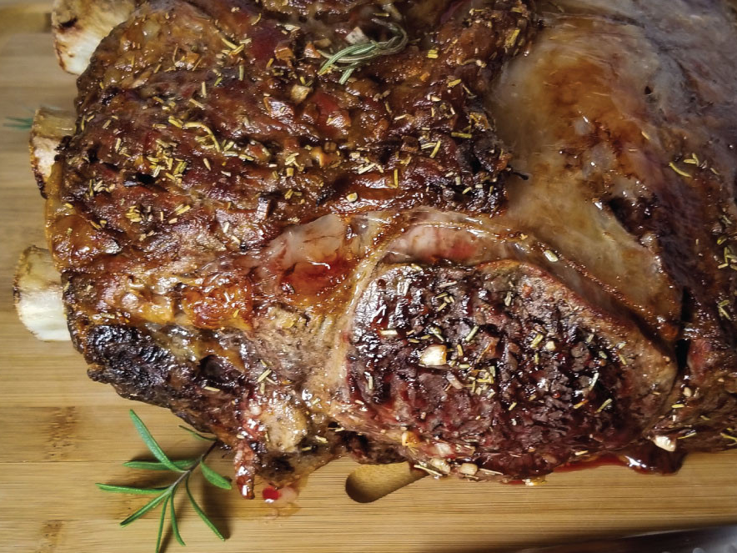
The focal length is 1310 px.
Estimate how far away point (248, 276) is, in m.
0.374
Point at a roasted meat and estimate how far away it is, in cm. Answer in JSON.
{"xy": [433, 194], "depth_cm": 36.3}
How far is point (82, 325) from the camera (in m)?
0.387
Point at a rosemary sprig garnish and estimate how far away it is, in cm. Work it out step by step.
Location: (170, 486)
Edges: (132, 412), (180, 545)
Span in the image = sqrt((180 - 132)**2 + (545 - 412)**2) = 141 px
Real span ~ 4.5 cm
Distance = focal length * real span / span in the image = 1310 * 4.5 / 141 = 41.8 cm
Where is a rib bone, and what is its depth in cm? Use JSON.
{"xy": [85, 13], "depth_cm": 42.4}
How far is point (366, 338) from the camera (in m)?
0.372
